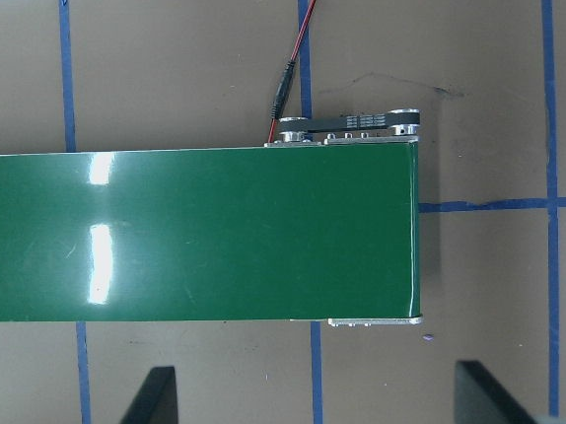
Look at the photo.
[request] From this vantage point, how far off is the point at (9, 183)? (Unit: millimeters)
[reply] Maybe 401 mm.
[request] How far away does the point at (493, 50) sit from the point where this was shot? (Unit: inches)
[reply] That's 17.5 in.
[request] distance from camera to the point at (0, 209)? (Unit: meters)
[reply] About 0.403 m.
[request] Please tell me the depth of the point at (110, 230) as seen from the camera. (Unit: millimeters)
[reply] The point at (110, 230) sits about 401 mm away.
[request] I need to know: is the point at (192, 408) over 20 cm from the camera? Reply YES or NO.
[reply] YES
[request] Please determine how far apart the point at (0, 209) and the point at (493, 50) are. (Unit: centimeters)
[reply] I'd say 48.4 cm.
